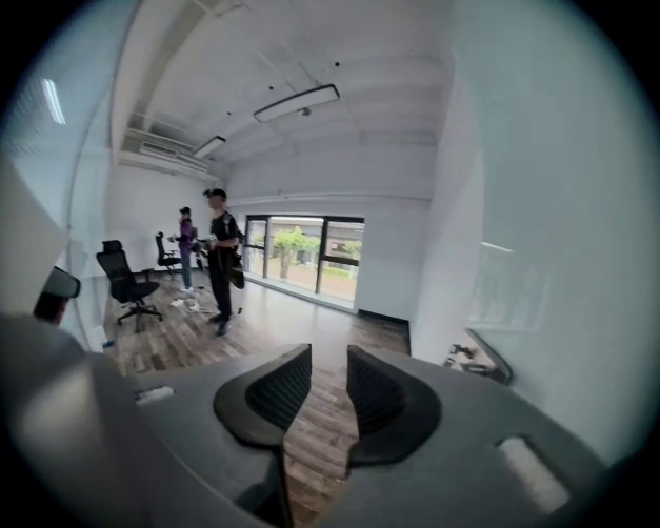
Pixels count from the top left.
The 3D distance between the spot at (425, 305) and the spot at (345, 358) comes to 105 cm.
